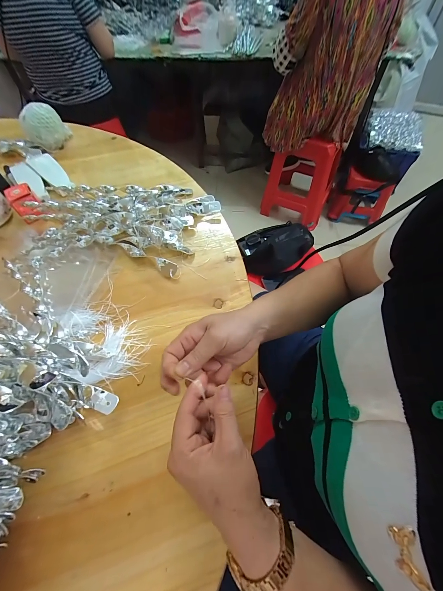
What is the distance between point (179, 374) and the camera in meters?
0.247

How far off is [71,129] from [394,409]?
34.77 inches

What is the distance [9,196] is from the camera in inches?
18.65

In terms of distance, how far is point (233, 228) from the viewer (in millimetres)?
1580

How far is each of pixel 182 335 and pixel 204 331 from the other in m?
0.026

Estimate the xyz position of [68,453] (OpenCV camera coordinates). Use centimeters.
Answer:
(-19.3, 20.1, 29.8)

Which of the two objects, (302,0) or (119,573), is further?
(302,0)

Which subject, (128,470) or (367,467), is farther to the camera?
(128,470)

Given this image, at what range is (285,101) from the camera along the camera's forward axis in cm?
112.3

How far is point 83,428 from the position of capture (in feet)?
1.024

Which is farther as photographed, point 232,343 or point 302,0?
point 302,0

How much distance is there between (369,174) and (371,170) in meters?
0.033

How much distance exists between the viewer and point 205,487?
18.2 centimetres

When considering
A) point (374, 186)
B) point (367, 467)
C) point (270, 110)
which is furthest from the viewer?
point (374, 186)

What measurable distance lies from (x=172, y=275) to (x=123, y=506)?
0.322m

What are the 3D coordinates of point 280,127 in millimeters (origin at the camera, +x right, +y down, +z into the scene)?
(276, -776, 1184)

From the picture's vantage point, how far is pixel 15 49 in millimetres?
980

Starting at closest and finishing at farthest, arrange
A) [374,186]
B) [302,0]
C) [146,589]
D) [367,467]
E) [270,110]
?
[367,467]
[146,589]
[302,0]
[270,110]
[374,186]

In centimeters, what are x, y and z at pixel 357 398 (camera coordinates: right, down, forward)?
(13.0, 10.0, 22.4)

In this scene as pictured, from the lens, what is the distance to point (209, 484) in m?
0.182

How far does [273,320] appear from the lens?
30.2cm

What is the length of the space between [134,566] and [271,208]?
155.4 centimetres

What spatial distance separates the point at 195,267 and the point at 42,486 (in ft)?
1.199
